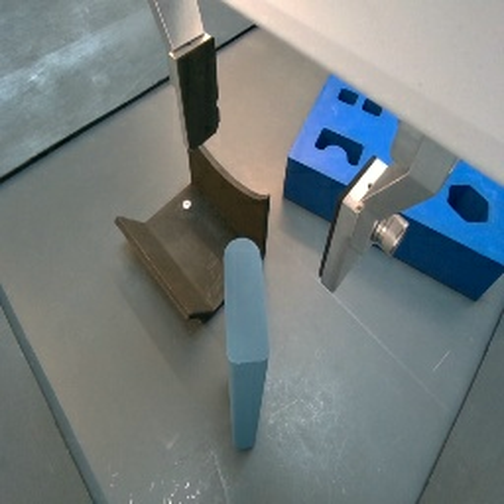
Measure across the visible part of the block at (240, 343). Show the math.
Actual size ≈ 1.8 cm
Endpoints: (226, 344), (266, 342)
Size in the image = √((266 − 226)² + (344 − 342)²) = 40 px
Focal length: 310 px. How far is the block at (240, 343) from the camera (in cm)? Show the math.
Depth = focal length × actual size ÷ size in the image = 310 × 1.8 ÷ 40 = 13.9 cm
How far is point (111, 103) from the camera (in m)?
0.445
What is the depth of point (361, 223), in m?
0.111
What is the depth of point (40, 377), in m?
0.280
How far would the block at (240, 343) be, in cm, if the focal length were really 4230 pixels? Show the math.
Depth = focal length × actual size ÷ size in the image = 4230 × 1.8 ÷ 40 = 190.3 cm
